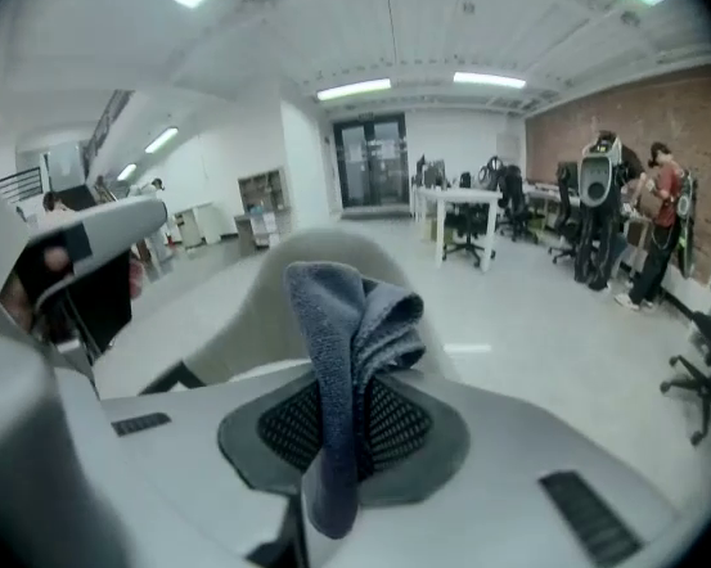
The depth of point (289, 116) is 233 cm.
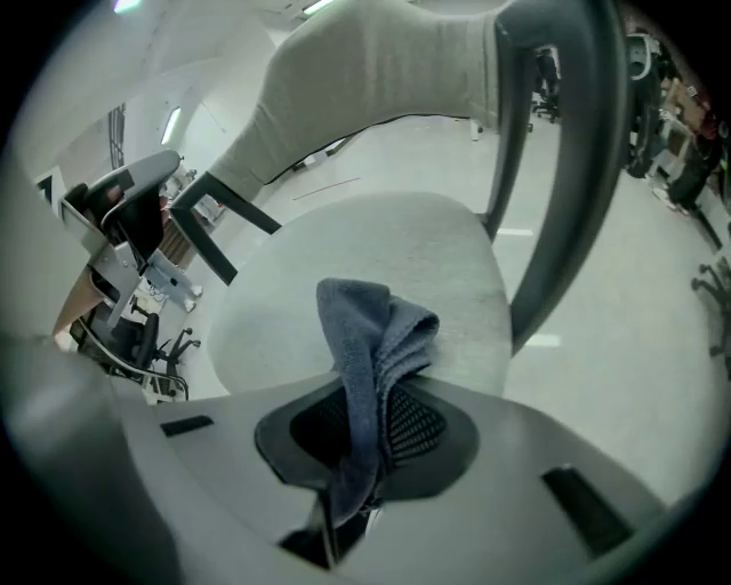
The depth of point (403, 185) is 112 cm.
